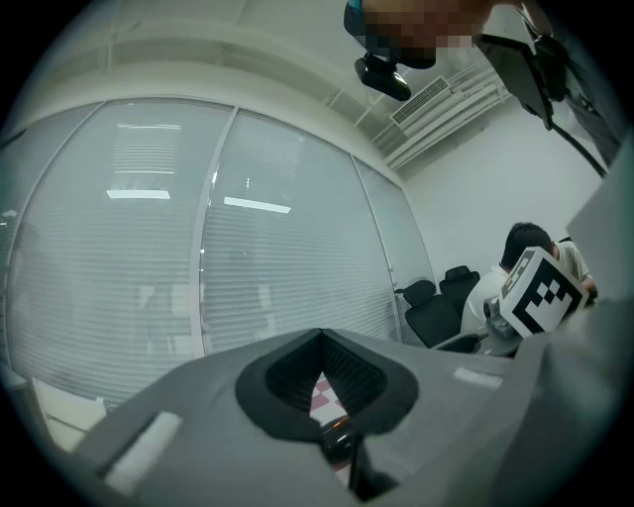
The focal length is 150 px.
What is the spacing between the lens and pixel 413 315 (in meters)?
0.690

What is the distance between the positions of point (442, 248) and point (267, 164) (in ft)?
6.505

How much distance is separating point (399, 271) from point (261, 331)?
1.000 m

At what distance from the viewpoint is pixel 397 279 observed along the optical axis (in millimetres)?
987

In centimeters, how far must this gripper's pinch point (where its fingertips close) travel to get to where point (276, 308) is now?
44.0

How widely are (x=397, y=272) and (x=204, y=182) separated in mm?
1238

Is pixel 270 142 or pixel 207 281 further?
pixel 270 142

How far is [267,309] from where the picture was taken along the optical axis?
481 millimetres

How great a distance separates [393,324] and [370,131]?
256.2cm

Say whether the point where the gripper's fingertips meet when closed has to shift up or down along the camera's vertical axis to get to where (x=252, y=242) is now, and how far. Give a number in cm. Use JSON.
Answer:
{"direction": "up", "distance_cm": 10.3}

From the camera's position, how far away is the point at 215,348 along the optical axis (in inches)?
13.84

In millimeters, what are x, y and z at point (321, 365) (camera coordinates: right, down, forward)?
(2, 83, 98)

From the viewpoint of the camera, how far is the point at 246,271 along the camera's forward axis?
483 millimetres

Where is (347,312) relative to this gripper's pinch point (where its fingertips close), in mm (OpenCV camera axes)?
(123, 211, 550)

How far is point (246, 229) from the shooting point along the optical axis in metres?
0.526

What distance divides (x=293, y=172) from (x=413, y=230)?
1456 millimetres

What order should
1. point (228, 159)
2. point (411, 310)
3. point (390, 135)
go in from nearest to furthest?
1. point (228, 159)
2. point (411, 310)
3. point (390, 135)

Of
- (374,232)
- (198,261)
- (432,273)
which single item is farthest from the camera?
(432,273)

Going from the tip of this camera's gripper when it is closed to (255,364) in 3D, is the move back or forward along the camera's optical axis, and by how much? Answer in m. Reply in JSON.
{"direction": "back", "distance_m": 0.052}

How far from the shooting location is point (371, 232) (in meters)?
0.990

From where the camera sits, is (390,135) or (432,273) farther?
(390,135)

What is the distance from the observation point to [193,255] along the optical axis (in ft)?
1.295

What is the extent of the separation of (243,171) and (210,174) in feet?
0.485

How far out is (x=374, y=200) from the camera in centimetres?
118.8

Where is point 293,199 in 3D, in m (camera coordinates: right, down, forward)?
(-0.123, -0.275, 0.700)

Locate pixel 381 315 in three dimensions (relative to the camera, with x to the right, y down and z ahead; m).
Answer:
(0.361, 0.344, 0.787)

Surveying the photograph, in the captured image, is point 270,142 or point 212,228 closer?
point 212,228
